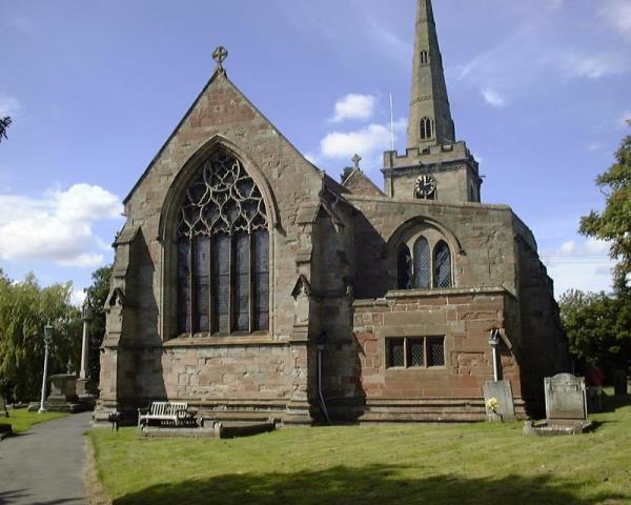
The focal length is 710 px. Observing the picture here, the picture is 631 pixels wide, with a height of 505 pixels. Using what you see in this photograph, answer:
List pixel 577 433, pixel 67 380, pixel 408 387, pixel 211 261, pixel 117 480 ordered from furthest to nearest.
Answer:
pixel 67 380
pixel 211 261
pixel 408 387
pixel 577 433
pixel 117 480

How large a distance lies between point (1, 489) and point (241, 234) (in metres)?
14.5

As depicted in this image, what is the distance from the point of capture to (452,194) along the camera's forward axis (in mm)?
54812

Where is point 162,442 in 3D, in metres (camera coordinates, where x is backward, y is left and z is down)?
(-19.30, 4.15, 5.15)

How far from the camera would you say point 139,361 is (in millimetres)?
26828

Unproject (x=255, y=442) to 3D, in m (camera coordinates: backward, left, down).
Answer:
(-18.58, 1.58, 4.96)

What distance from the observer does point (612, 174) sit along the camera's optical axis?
31.0 m

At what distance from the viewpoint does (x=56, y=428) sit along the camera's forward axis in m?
25.5

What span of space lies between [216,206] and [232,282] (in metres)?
3.08

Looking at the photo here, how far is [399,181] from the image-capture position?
5675 centimetres

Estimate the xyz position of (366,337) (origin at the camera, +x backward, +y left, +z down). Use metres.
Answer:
(-23.42, -1.68, 2.79)

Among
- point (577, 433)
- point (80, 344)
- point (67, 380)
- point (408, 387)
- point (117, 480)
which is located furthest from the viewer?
point (80, 344)

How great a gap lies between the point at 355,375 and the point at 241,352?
4.36 m

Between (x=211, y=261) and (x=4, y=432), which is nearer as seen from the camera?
(x=4, y=432)

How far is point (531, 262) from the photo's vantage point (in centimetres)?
2623

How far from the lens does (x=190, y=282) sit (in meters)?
27.1

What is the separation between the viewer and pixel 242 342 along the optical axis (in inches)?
992

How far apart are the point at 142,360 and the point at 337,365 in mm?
7848

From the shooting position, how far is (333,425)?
75.7 ft

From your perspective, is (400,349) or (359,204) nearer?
(400,349)

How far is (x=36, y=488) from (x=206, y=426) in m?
8.10

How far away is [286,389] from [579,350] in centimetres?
3445

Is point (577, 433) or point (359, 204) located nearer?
point (577, 433)
